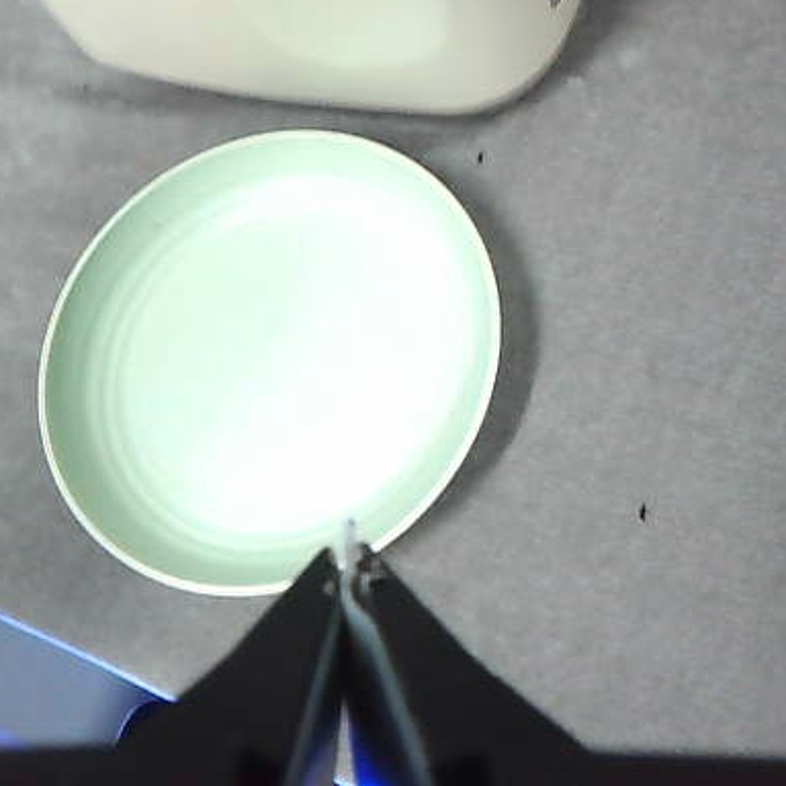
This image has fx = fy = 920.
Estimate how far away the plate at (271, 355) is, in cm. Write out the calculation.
Actual size ~ 19.4 cm
Opposite edges: (46, 453), (489, 267)
Size in the image = sqrt((489 - 46)**2 + (453 - 267)**2) = 480 px
Distance = focal length * actual size / size in the image = 920 * 19.4 / 480 = 37.2 cm
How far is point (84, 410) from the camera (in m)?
0.393
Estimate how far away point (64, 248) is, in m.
0.444
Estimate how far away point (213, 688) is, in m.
0.089
